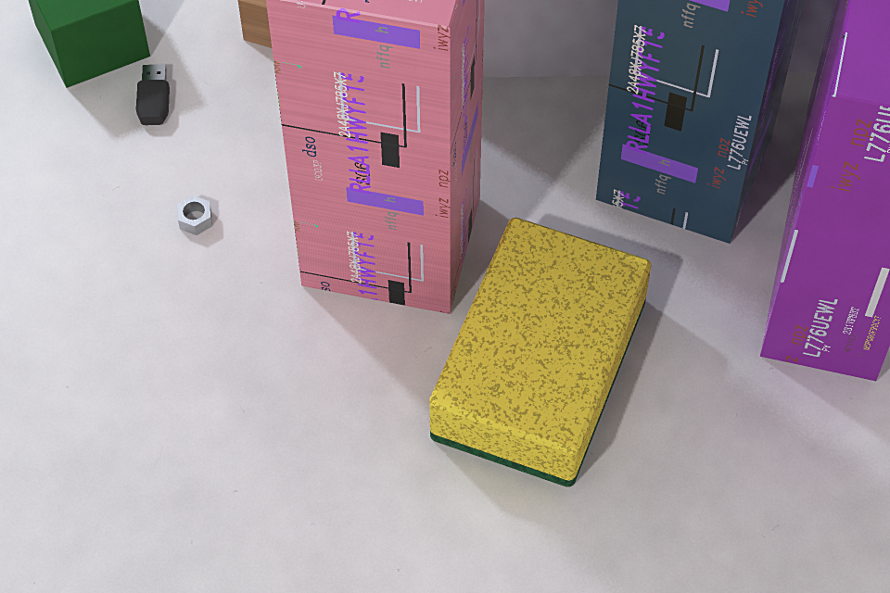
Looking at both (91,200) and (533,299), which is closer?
(533,299)

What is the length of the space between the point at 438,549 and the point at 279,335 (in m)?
0.14

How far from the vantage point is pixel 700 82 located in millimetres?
860

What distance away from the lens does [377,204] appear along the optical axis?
2.836 feet

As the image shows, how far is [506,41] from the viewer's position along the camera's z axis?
982 millimetres

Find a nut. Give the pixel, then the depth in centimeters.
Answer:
[190,208], 96.0 centimeters

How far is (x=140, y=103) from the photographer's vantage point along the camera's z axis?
3.236ft

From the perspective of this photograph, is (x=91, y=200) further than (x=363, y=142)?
Yes

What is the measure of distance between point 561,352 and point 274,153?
19.8 centimetres

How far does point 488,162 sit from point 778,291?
0.18 m

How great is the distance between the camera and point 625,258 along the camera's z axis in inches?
35.65

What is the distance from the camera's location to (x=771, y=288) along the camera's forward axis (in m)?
0.94

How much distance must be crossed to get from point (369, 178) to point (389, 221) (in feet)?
0.11

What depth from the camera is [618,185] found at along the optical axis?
0.95m

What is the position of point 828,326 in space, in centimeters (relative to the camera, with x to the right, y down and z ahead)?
(17.4, 1.4, 88.3)

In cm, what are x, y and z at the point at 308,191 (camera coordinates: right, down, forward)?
(-6.1, -4.7, 86.8)

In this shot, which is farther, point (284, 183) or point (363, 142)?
point (284, 183)

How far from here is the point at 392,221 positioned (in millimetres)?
874
